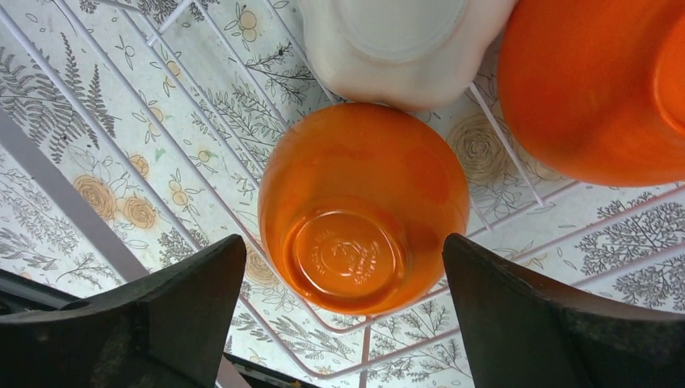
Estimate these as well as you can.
Q: In this picture, how far from the camera is the surface at (197, 65)?
A: 217 millimeters
Q: I need the actual distance from the surface at (320, 356) to the surface at (70, 175), not the on-screen one.
A: 247 millimeters
Q: What's the camera's distance to the surface at (70, 175)?
A: 273 millimeters
Q: How much further away from here is the surface at (320, 356) than the surface at (228, 53)?
A: 77 millimeters
Q: If I'm looking through this camera, how far away is the surface at (418, 44)?
A: 129 millimeters
